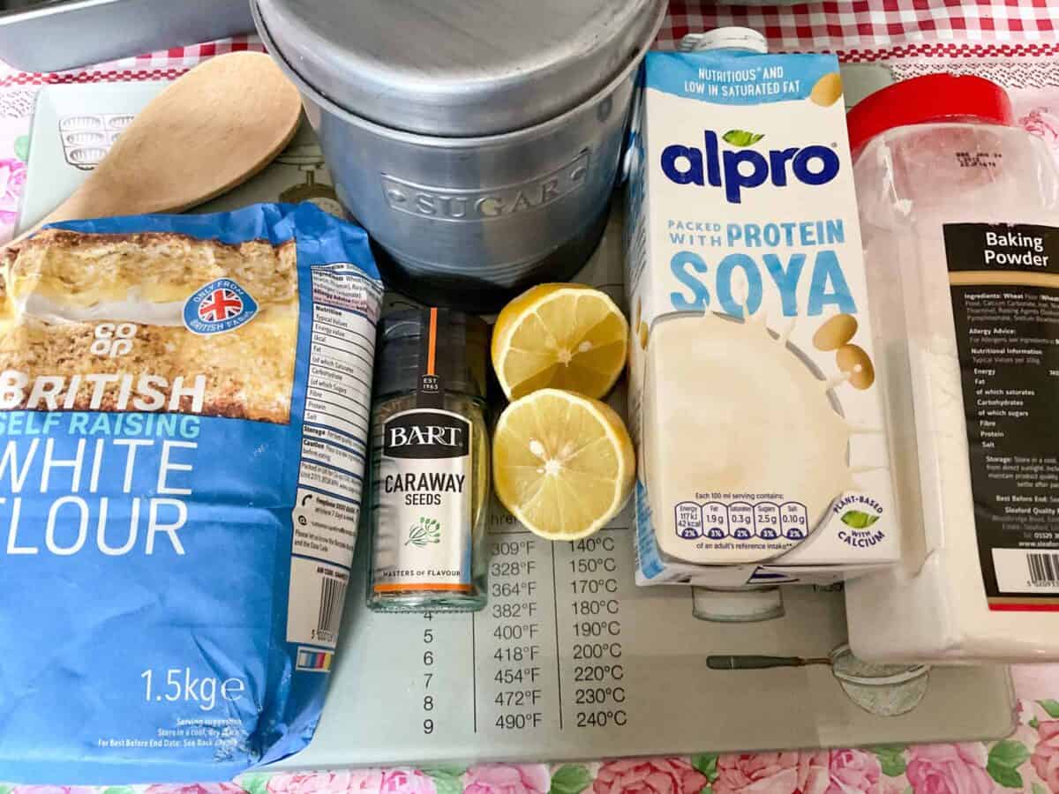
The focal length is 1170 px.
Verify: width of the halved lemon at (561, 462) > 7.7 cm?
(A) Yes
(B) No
B
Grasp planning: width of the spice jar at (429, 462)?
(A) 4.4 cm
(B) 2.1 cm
A
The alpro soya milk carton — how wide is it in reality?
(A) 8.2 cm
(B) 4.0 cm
A
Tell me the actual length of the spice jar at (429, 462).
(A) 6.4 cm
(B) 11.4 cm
B
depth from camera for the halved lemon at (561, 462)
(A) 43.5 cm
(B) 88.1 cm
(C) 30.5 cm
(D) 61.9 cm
A
